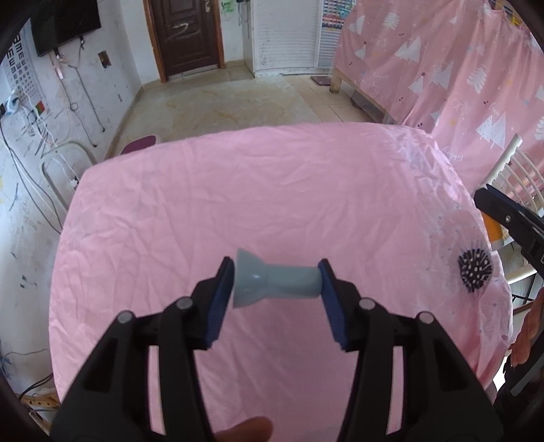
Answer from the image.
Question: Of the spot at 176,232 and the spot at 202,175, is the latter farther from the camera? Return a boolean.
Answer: True

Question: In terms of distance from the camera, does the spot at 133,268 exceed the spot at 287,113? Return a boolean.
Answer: False

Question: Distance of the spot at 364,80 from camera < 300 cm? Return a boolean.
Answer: True

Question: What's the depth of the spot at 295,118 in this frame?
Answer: 154.1 cm from the camera.

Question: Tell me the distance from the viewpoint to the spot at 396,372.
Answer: It's about 11.0 cm away.

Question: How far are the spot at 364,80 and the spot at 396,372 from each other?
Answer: It's about 182.7 cm.

